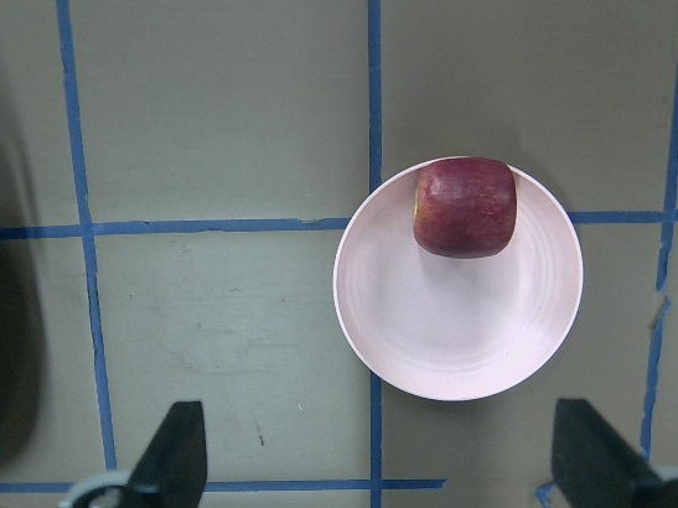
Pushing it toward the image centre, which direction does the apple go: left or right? left
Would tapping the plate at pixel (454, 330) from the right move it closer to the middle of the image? yes
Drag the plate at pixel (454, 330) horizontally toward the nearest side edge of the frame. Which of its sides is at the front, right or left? right
